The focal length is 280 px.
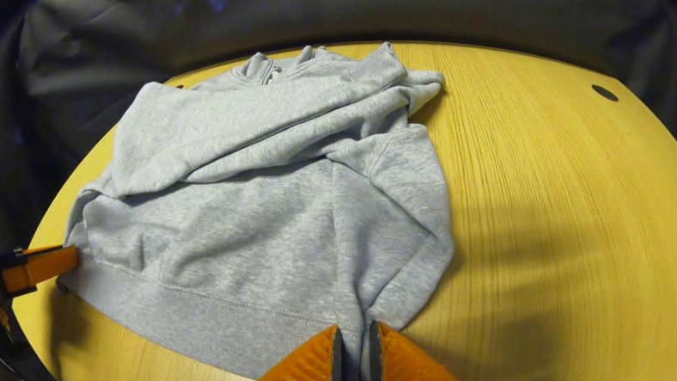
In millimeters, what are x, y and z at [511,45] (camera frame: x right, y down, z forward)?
(335, -342, 398)

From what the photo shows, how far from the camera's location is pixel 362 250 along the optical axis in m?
0.163

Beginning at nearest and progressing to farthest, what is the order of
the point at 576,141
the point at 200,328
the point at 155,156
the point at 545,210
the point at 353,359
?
the point at 353,359 → the point at 200,328 → the point at 545,210 → the point at 576,141 → the point at 155,156

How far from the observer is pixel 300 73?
1.171ft

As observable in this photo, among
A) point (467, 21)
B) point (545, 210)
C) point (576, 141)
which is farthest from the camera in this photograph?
point (467, 21)

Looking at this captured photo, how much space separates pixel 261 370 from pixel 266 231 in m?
0.107

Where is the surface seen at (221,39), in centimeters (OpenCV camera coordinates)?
(-26.1, -38.4, 48.7)

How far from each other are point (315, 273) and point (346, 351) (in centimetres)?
5.9

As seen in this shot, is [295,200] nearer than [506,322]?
No

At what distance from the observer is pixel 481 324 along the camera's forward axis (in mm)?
127

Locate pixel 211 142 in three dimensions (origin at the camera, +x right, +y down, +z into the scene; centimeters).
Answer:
(-11.9, -5.3, 23.8)

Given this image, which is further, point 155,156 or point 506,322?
point 155,156

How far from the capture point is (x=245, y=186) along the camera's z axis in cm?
22.8

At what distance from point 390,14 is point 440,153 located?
38.5 cm

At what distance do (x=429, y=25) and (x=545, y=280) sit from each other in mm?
512

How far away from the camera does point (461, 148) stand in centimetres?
23.0

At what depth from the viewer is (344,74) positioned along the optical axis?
1.052 feet

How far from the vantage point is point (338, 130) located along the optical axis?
21.7 centimetres

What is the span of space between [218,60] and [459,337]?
71.4 centimetres

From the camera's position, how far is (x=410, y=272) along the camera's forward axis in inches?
6.03

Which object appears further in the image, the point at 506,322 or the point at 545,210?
the point at 545,210

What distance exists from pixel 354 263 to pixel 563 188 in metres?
0.192

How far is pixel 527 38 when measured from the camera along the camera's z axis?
0.367 metres
